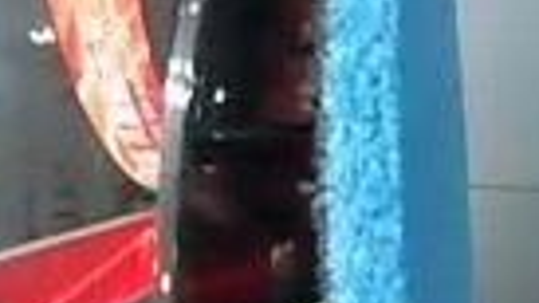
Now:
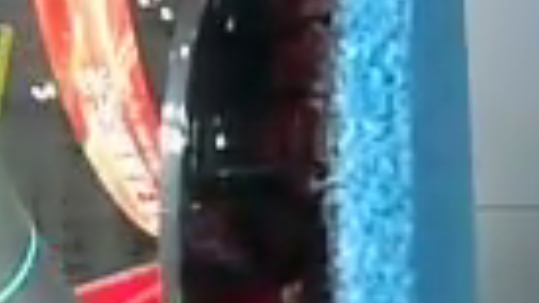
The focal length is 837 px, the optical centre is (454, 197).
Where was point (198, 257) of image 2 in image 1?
[193, 213]
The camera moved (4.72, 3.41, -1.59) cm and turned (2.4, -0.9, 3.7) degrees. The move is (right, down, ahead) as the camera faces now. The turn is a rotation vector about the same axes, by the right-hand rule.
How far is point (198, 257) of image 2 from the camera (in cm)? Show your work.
Same point in image 1: (193, 213)
Lens distortion: too large to triangulate
Depth by eye ~ 262.4 cm
